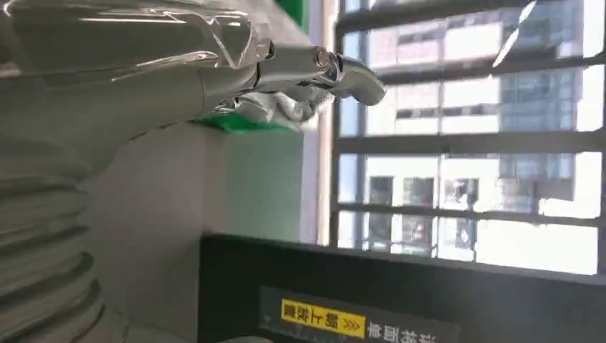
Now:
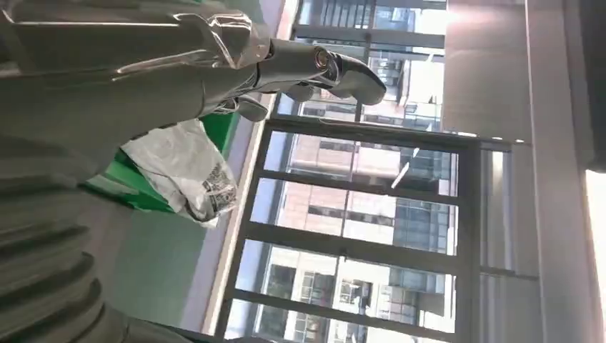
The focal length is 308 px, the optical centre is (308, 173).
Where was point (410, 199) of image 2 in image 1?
[519, 74]
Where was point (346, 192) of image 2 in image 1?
[437, 88]
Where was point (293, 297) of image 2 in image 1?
[394, 203]
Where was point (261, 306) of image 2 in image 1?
[366, 214]
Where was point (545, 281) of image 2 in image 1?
out of view
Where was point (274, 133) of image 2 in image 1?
[346, 38]
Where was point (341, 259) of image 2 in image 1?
[443, 157]
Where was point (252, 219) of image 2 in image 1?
[339, 135]
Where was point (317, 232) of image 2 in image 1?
[411, 135]
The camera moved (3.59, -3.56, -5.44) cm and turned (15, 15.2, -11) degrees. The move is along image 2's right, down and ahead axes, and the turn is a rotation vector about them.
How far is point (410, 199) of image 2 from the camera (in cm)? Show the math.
Match in image 1: (519, 74)
Lens distortion: small
Corrected for the turn = (519, 74) rotated by (-15, -15.2, 11) degrees = (416, 193)
Shift in x = 416 - 410 = 6 px, too small to triangulate
Depth by eye ≈ 192.8 cm
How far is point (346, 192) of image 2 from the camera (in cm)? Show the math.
Match in image 1: (437, 88)
Lens distortion: small
Corrected for the turn = (437, 88) rotated by (-15, -15.2, 11) degrees = (352, 190)
Shift in x = 352 - 346 = 6 px, too small to triangulate
Depth by eye ≈ 203.2 cm
